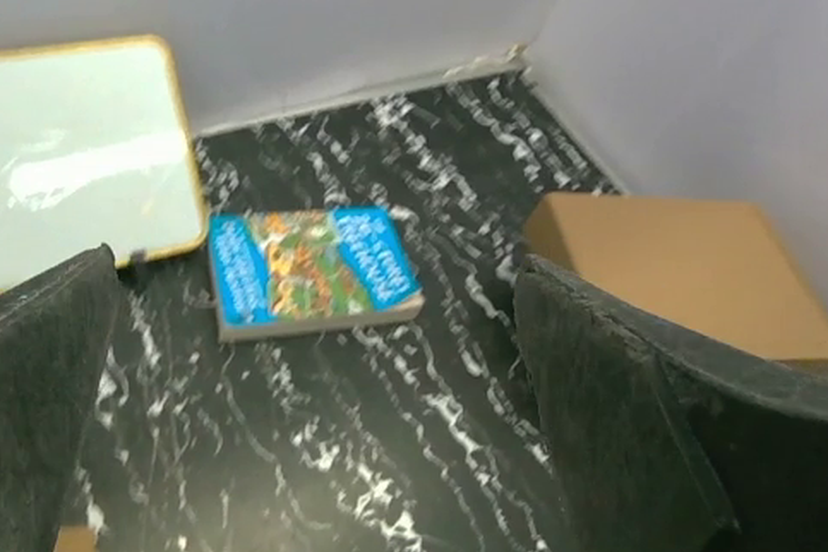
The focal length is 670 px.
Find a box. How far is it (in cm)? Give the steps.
Position in the image: (703, 264)
Endpoints: (546, 196), (821, 306)
Span in pixels = √((821 - 546)² + (306 - 196)²) = 296 px
Actual span ≈ 29.2 cm
Depth = focal length × actual span / span in pixels = 670 × 29.2 / 296 = 66.1 cm
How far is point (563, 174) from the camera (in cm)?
87.9
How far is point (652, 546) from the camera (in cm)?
8.6
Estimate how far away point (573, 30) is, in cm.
97.1
